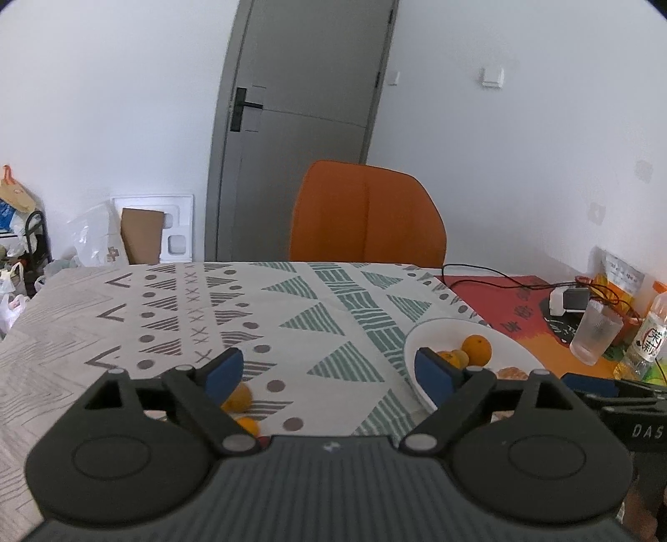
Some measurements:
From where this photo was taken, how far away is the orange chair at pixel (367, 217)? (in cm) 85.1 centimetres or so.
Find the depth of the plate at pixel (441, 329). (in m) The plate at pixel (441, 329) sits about 0.377 metres away.
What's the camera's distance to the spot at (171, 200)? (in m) Roughly 1.435 metres.
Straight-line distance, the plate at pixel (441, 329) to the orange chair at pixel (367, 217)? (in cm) It's about 53.1 centimetres.
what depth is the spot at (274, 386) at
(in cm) Somewhere near 28.8 centimetres.
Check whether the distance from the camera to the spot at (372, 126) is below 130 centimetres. no
